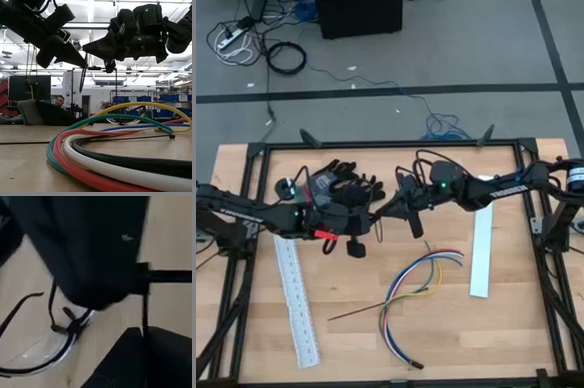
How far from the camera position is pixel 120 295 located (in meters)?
0.075

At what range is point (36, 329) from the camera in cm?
37.3

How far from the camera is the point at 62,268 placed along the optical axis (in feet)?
0.241

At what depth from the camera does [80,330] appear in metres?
0.332

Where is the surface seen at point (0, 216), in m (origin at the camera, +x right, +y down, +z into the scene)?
(-0.044, -0.035, 0.160)

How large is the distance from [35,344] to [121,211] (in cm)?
30.4

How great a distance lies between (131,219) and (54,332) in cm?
28.9

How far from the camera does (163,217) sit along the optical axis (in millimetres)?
350

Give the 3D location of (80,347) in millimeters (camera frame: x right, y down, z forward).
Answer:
(-14, 53, 326)

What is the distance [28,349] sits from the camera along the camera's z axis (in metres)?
0.364

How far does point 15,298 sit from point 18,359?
91 millimetres

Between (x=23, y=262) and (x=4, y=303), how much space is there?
62 mm

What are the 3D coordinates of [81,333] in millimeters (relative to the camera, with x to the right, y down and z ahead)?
(-14, 41, 334)

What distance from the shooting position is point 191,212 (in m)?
0.331

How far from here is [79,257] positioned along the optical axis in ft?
0.226

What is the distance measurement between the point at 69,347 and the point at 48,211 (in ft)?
0.880

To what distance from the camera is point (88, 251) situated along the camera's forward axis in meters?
0.069
